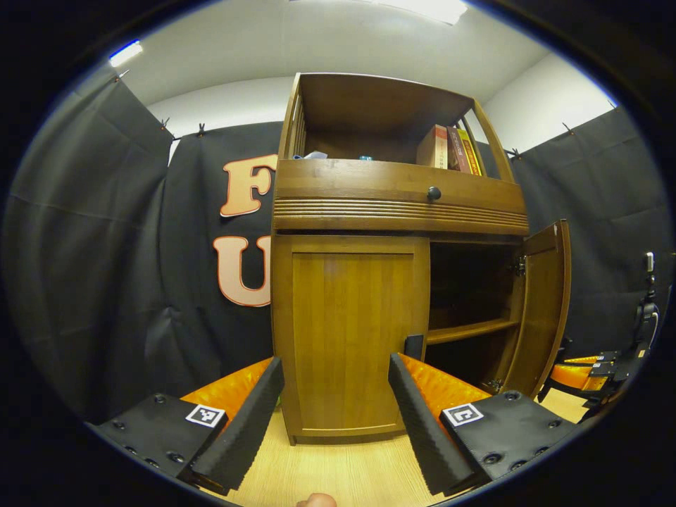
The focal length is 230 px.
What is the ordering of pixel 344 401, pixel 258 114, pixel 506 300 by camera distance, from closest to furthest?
pixel 344 401 → pixel 506 300 → pixel 258 114

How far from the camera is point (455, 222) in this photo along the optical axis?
0.39 m

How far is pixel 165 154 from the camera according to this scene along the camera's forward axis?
756mm

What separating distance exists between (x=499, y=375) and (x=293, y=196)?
70.1cm

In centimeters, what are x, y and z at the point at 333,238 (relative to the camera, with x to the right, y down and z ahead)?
(-0.8, -2.9, 37.4)

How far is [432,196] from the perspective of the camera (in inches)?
14.76

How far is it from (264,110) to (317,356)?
1427 mm

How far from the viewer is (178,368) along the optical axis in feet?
2.12

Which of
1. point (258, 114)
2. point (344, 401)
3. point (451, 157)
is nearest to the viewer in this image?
point (344, 401)

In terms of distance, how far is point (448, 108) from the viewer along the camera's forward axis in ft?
1.92

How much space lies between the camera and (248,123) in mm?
1016

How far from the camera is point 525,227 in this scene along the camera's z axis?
0.40 m

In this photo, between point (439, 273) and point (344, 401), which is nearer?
point (344, 401)

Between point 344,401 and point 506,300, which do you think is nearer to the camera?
point 344,401

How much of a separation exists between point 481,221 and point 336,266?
0.32 m

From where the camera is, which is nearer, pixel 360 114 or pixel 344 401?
pixel 344 401

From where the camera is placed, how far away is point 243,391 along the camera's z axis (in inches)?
3.59

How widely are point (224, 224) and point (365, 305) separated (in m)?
0.75

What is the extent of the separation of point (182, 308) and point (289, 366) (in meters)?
0.70

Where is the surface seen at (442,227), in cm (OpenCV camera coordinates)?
(19.4, -5.5, 38.5)

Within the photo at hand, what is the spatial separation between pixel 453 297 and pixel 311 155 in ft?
2.27

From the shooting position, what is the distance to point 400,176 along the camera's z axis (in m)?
0.39

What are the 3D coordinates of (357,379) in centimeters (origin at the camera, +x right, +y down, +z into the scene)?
(3.7, 26.4, 35.7)
